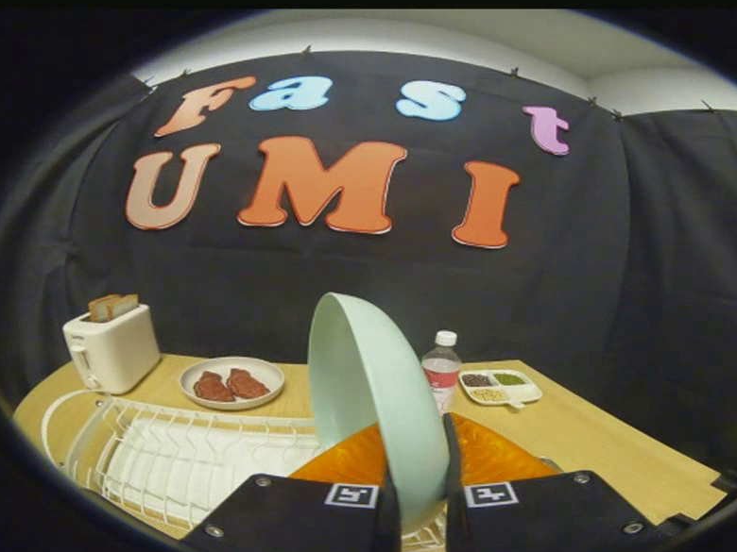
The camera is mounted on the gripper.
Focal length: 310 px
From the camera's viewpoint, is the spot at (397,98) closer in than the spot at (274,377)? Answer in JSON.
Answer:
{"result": false}
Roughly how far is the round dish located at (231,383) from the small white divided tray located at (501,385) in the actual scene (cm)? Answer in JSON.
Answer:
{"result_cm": 54.1}
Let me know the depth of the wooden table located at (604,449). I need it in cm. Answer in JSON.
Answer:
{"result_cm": 30.6}
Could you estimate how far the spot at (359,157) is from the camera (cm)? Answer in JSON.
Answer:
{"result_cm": 67.1}
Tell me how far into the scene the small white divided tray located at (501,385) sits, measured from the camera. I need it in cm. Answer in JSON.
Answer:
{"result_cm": 56.4}
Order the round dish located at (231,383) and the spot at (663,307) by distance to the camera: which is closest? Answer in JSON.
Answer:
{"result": "round dish located at (231,383)"}
